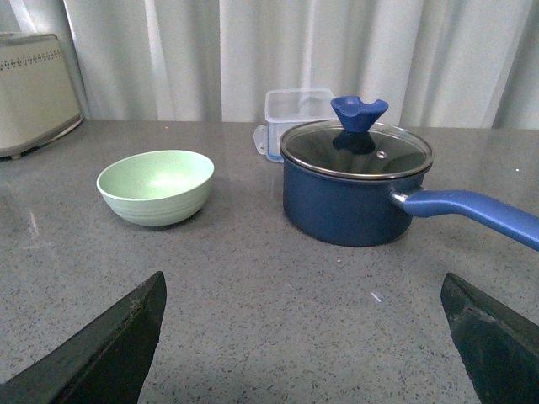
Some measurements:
Compute the depth of the green bowl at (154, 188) in camera coordinates. Answer in cm. Format: JSON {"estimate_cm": 45.3}
In the photo, does the green bowl appear to the left of the hand? Format: JSON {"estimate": true}
